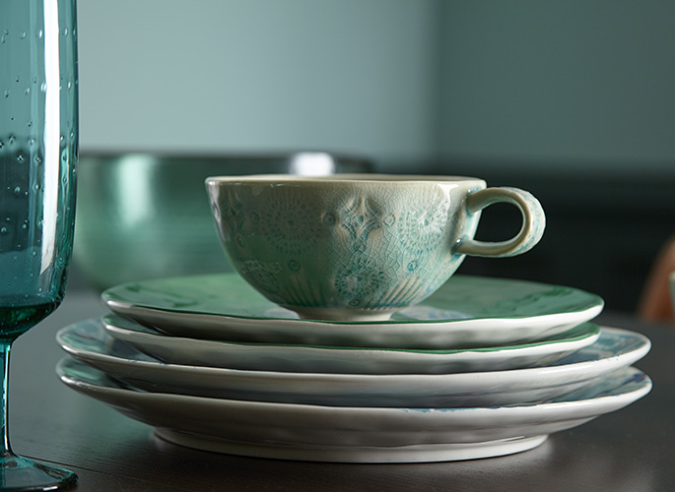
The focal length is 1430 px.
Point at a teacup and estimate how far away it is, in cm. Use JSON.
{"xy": [357, 236], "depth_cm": 58.4}
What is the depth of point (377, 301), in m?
0.609
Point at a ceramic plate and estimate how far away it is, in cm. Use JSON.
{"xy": [353, 421], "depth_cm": 51.6}
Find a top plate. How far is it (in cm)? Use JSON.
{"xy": [405, 329], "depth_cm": 54.0}
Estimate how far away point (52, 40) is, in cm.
49.9
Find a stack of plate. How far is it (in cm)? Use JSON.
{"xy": [353, 372], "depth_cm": 53.6}
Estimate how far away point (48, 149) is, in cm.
50.1
